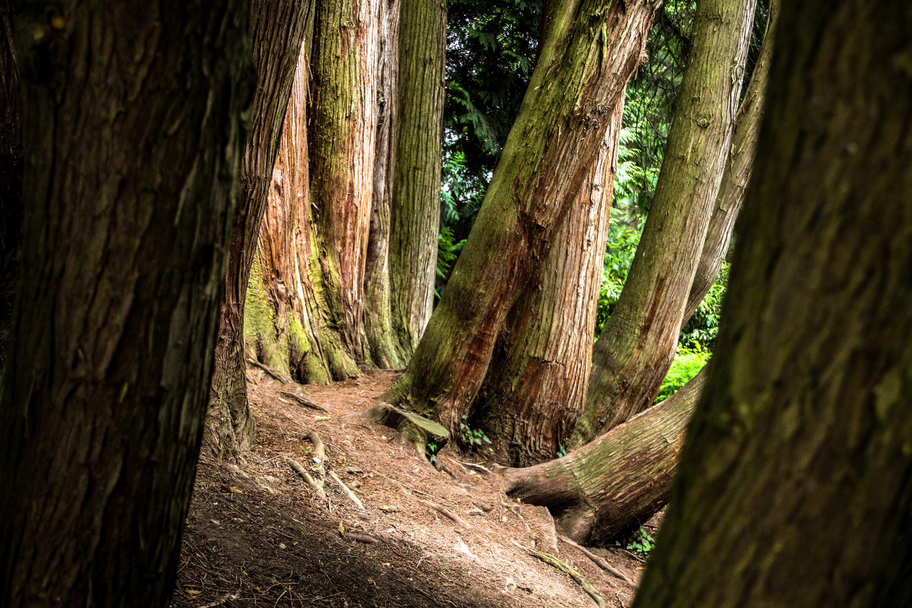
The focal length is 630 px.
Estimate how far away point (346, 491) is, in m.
3.938
